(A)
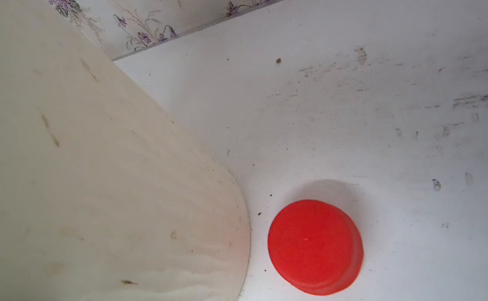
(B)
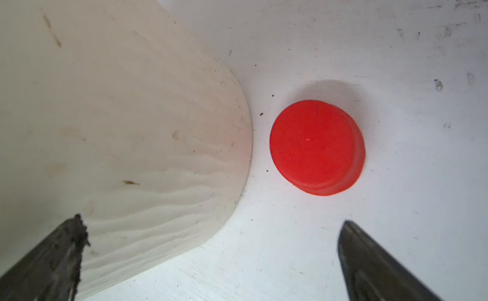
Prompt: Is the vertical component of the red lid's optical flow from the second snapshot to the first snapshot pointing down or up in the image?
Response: down

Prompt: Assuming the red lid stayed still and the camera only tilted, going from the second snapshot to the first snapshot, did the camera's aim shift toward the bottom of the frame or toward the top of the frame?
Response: toward the top of the frame

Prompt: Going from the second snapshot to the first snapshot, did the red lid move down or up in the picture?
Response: down

